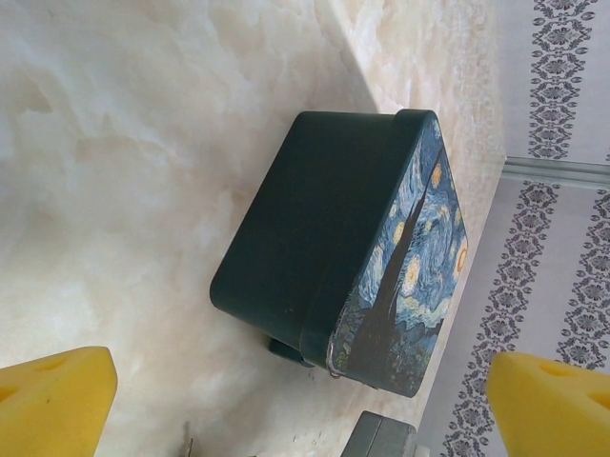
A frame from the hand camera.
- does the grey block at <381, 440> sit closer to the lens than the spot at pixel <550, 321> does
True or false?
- true
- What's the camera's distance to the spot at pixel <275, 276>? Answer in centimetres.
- around 17.2 centimetres
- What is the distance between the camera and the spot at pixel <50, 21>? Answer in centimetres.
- around 11.2 centimetres
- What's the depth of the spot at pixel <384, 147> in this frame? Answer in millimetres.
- around 172 millimetres
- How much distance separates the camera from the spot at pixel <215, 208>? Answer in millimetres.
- around 180 millimetres
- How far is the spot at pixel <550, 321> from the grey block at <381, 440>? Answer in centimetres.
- around 72.0 centimetres
